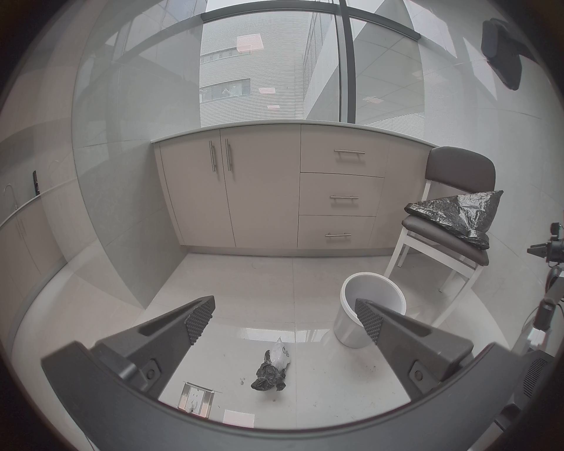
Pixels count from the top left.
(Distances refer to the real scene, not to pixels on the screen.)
From the spot at (333, 343) to the spot at (336, 241) it is 21 inches.
The distance between the lens and the spot at (336, 241) is 34 inches.
From the lens, the spot at (368, 242) is about 34 inches away.
Between the spot at (337, 358) and the spot at (171, 247), the distance is 42 inches.
The photo places the spot at (333, 343) at a depth of 20 inches.
The distance from the camera to the spot at (337, 358) is 18 inches.
In terms of distance to the camera, between the spot at (317, 254) and the spot at (246, 294) the larger belongs to the spot at (317, 254).
